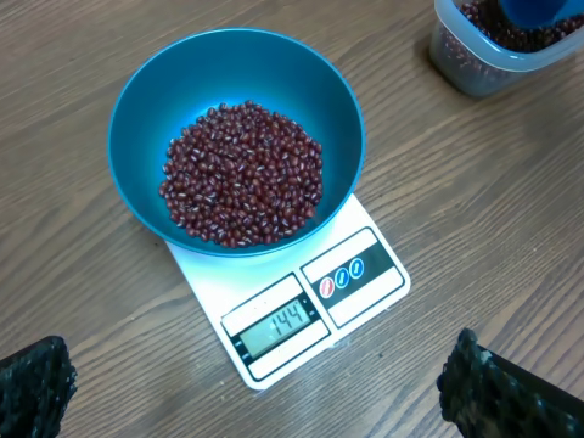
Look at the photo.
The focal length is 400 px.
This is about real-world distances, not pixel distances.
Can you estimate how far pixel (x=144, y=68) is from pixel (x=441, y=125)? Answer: 27.7 centimeters
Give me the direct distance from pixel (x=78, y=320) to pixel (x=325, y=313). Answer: 19.9 centimeters
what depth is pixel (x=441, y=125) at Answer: 39.3 centimeters
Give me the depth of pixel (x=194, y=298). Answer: 32.2 centimeters
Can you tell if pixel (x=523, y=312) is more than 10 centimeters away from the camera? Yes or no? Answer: Yes
